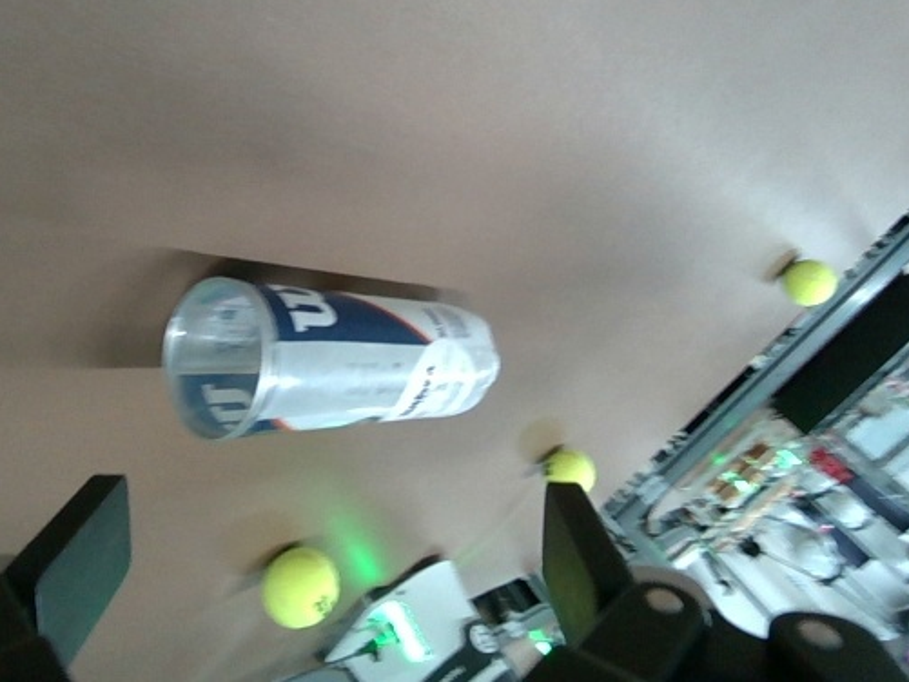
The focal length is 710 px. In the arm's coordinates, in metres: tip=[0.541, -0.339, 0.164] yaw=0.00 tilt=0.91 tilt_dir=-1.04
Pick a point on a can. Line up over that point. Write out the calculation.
Can: at (269, 356)
Where the gripper would land: (96, 137)
Offset right in the image ≈ 0.029 m
Offset up in the image ≈ -0.097 m
Image right, in the arm's axes = (cos(yaw), sin(yaw)) = (cos(0.00), sin(0.00)) = (1.000, 0.000)
Image up, in the arm's axes = (-sin(yaw), cos(yaw)) = (0.000, 1.000)
Move = offset right * image right + offset up * image up = 0.029 * (1.000, 0.000) + (-0.097) * (0.000, 1.000) = (0.029, -0.097) m
Target = tip + move = (0.541, -0.339) + (0.029, -0.097) = (0.570, -0.436) m
Distance to move = sqrt(0.029^2 + (-0.097)^2) = 0.101 m
Lined up before the move (within 0.02 m)? 0.101 >= 0.02, so no
